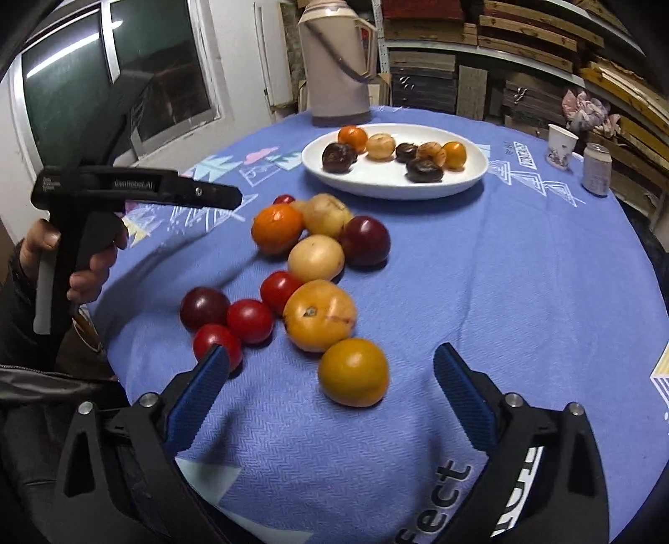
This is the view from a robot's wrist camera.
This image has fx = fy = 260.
The photo places the spot at pixel [245, 388] at a depth of 145 mm.
Taking depth into account, the spot at pixel [278, 128] and the yellow-orange fruit @ [353, 371] are 671 mm apart.
In the real scene, the spot at pixel [245, 388] and the spot at pixel [184, 151] are separated by 1439 mm, point to point.
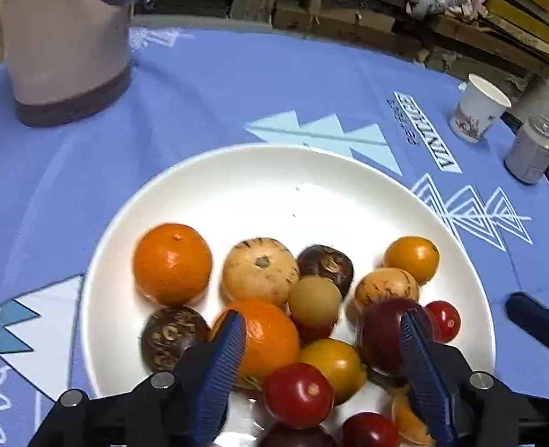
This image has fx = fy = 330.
The photo places the spot at pixel [345, 213] at a depth of 258 mm.
Taking depth into account, the spot at pixel [345, 213] and the plate @ [280, 178] are 59 mm apart.
In the real scene, the spot at pixel [320, 287] and the spot at pixel [547, 14] are separated by 1768 mm, point to point.
